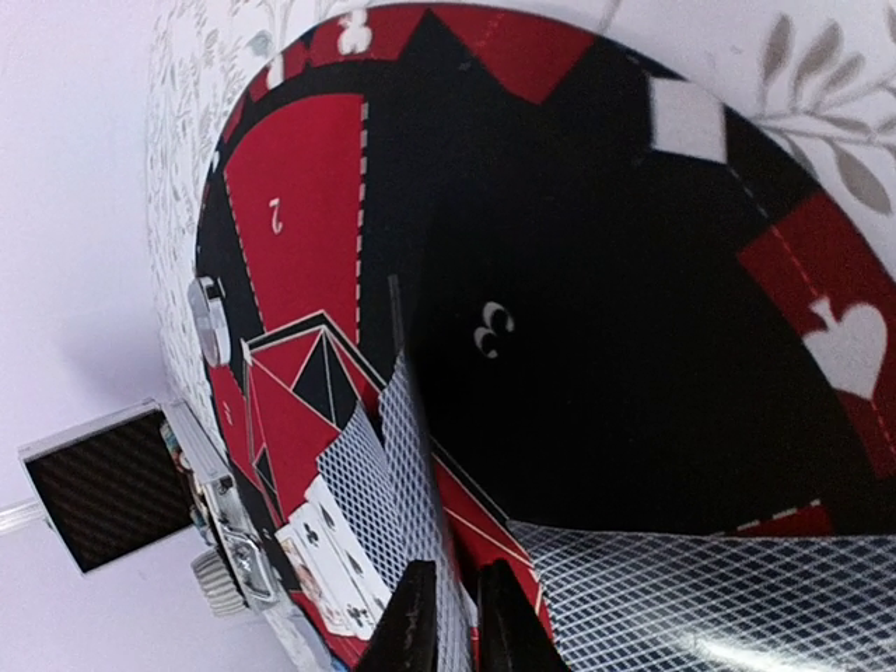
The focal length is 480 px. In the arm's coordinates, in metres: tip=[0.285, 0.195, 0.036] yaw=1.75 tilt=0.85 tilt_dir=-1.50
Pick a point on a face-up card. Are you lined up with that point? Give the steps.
Face-up card: at (333, 619)
Where the gripper would land if lowered vertically: (533, 522)
Offset right in the picture ≈ -0.148 m
Offset up in the picture ≈ -0.194 m
Picture right, in the arm's axes = (cos(yaw), sin(yaw)) = (cos(1.75), sin(1.75)) = (-0.178, 0.984)
Picture up, in the arm's axes = (-sin(yaw), cos(yaw)) = (-0.984, -0.178)
Move = offset right × picture right + offset up × picture up = -0.148 × (-0.178, 0.984) + (-0.194) × (-0.984, -0.178) = (0.217, -0.111) m
New position = tip + move = (0.285, 0.195) + (0.217, -0.111) = (0.502, 0.084) m
Distance to move = √(0.217² + (-0.111)²) = 0.244 m
Lined up (within 0.02 m)? 0.244 ≥ 0.02, so no
